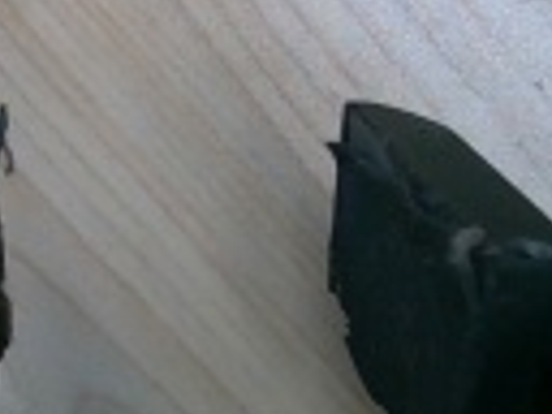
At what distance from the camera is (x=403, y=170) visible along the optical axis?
3.48 inches

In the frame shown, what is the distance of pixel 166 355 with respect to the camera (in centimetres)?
13.7

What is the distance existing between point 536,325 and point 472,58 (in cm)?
6.7

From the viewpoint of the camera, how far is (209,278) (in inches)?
5.40

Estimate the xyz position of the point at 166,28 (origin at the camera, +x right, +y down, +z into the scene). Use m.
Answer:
(-0.017, -0.027, 0.142)

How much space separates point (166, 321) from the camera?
137 mm

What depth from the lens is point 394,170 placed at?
8.9cm

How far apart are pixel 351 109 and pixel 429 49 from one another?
0.125 ft

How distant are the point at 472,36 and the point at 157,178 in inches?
1.92

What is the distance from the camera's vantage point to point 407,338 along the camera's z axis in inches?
3.50

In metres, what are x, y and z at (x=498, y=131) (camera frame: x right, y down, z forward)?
(0.029, -0.011, 0.135)

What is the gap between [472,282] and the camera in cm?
7.6

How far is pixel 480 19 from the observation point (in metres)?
0.137

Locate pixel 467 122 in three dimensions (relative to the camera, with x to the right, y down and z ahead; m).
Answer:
(0.026, -0.012, 0.136)

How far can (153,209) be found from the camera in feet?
0.456
